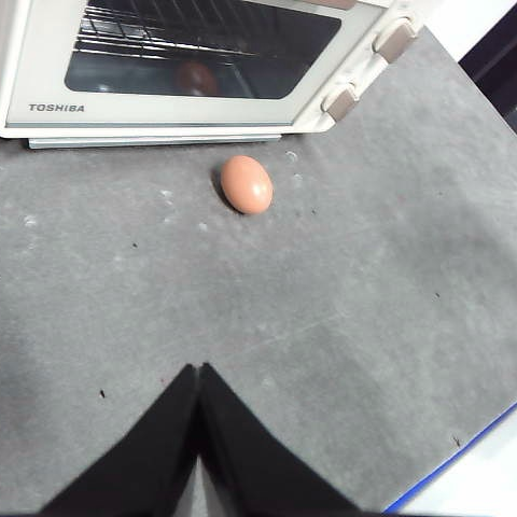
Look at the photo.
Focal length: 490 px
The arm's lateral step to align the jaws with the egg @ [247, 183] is 4 cm to the right.
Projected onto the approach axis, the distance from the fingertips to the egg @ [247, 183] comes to 34 cm.
